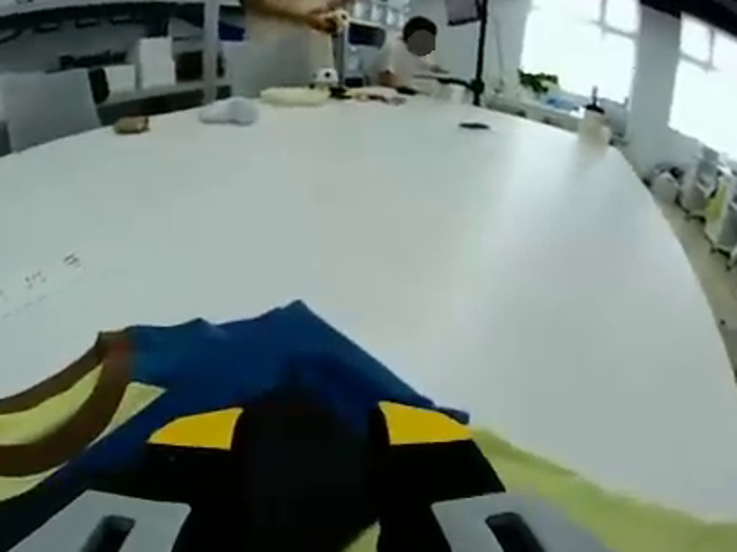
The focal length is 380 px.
measured depth of the point at x=586, y=493: 16.0 cm
the point at x=396, y=11 depth estimate: 373.7 cm
camera depth of the point at x=506, y=266: 35.8 cm
the point at x=300, y=112 z distance from camera: 91.1 cm
